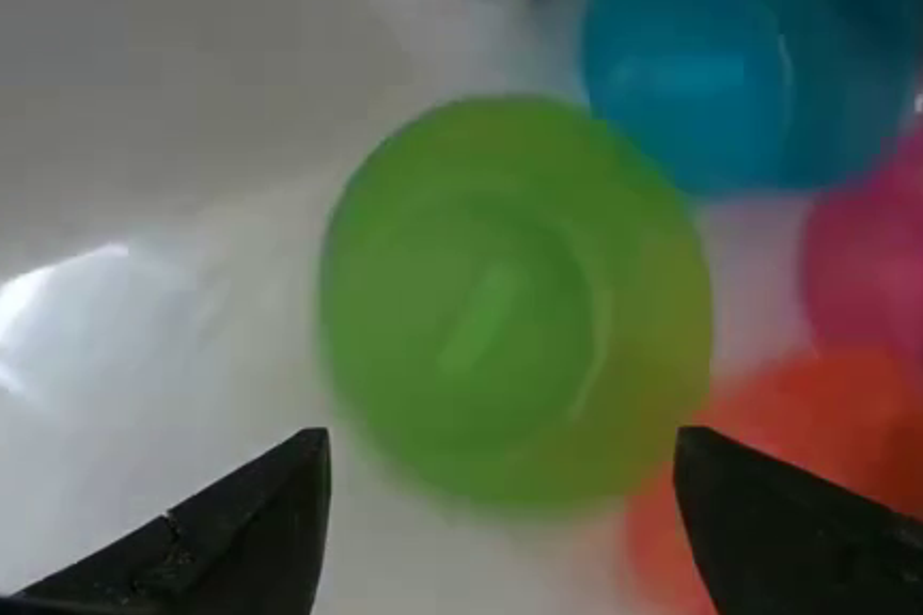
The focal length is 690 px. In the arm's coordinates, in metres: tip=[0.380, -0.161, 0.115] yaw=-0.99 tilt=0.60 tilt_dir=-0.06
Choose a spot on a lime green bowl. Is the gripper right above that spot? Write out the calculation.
Lime green bowl: at (515, 300)
Spot straight below the gripper: (334, 444)
Offset right in the image ≈ 0.061 m
Offset up in the image ≈ 0.050 m
Image right, in the arm's axes = (cos(yaw), sin(yaw)) = (cos(-0.99), sin(-0.99)) = (0.549, -0.836)
Image up, in the arm's axes = (-sin(yaw), cos(yaw)) = (0.836, 0.549)
Move = offset right · image right + offset up · image up = 0.061 · (0.549, -0.836) + 0.050 · (0.836, 0.549) = (0.075, -0.024) m
New position = tip + move = (0.380, -0.161) + (0.075, -0.024) = (0.455, -0.185) m
Distance to move = √(0.075² + (-0.024)²) = 0.079 m
Lined up (within 0.02 m)? 0.079 ≥ 0.02, so no
